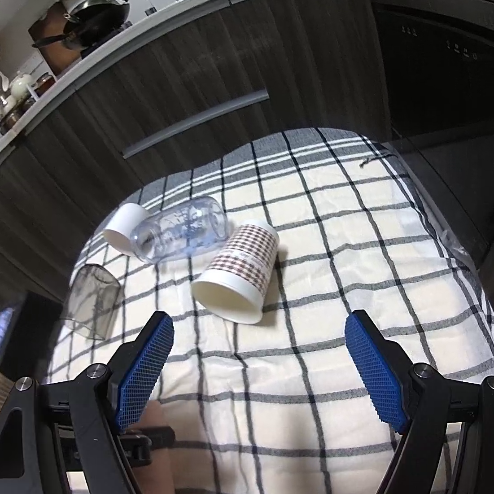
> Suppose the checked paper cup located at (236, 270) was accidentally set down in the grey tinted cup located at (93, 301)'s spot. To return it, should it go right or left in this view?
Right.
> Suppose the grey tinted cup located at (93, 301) gets flicked horizontally so it leaves the picture as soon as possible. Does it go right or left?
Left.
> Viewed upside down, would the grey tinted cup located at (93, 301) look higher in the photo than the white cup located at (124, 223)?
Yes.
> When a scanner sweeps this picture from top to bottom, does it reach the grey tinted cup located at (93, 301) later than the white cup located at (124, 223)?
Yes.
> If the white cup located at (124, 223) were exchanged with the checked paper cup located at (236, 270), would the white cup located at (124, 223) have to travel rightward in the camera's view?
Yes.
